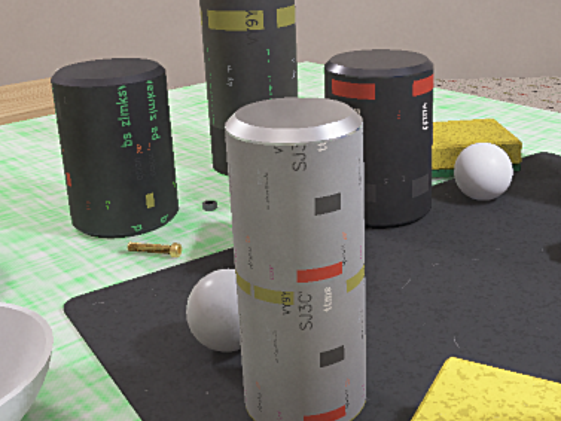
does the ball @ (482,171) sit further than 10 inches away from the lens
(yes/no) Yes
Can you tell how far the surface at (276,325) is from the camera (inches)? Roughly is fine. 11 inches
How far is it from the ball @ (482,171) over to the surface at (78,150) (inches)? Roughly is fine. 11 inches
